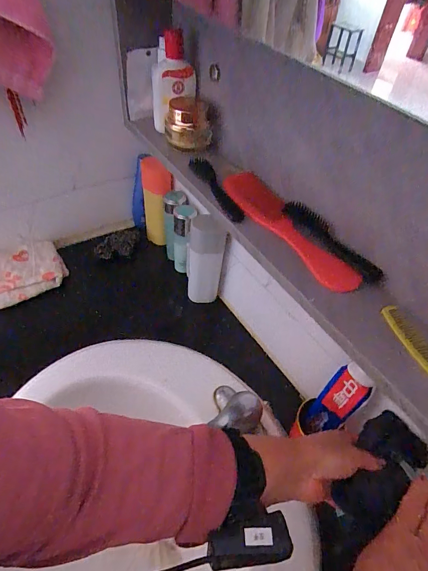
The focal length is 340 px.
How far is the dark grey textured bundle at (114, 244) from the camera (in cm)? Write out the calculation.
Opposite edges: (94, 248), (138, 242)
Real size across the line of sight ≈ 10.0 cm
Size in the image = √((138 − 94)² + (248 − 242)²) = 44 px
Depth = focal length × real size / size in the image = 340 × 10.0 / 44 = 77.3 cm
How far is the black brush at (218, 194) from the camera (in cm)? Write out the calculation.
Opposite edges: (193, 158), (242, 221)
Real size across the line of sight ≈ 10.4 cm
Size in the image = √((242 − 193)² + (221 − 158)²) = 80 px
Depth = focal length × real size / size in the image = 340 × 10.4 / 80 = 44.2 cm
